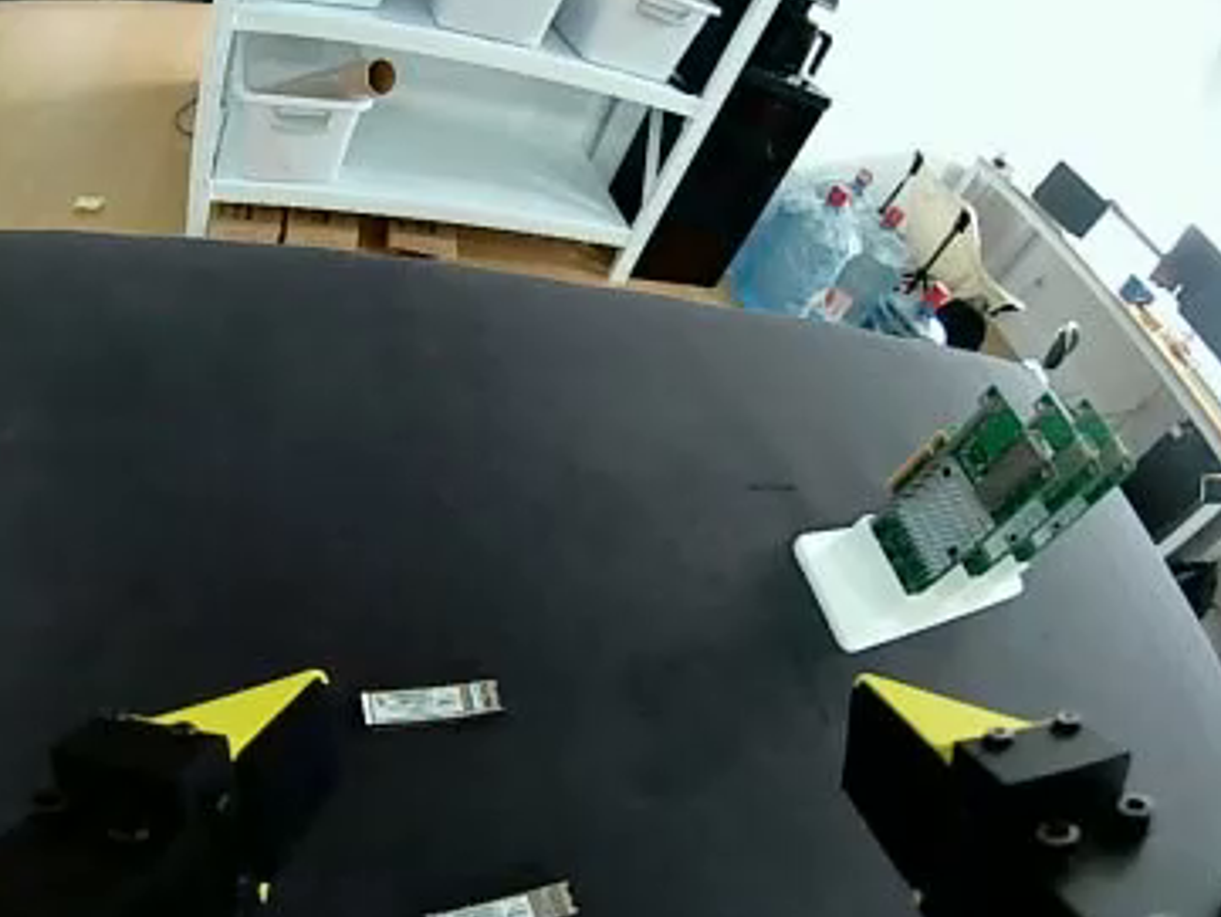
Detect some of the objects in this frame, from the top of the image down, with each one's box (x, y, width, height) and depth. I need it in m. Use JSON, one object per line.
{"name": "white storage bin", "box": [220, 71, 152, 112], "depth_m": 1.329}
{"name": "white metal shelf", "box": [213, 105, 416, 142], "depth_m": 1.647}
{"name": "large water bottle", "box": [727, 169, 146, 142], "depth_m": 1.997}
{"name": "large water bottle", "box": [737, 186, 119, 129], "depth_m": 1.986}
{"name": "large water bottle", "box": [812, 206, 98, 119], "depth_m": 2.075}
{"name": "white plastic stand", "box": [795, 514, 226, 139], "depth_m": 0.404}

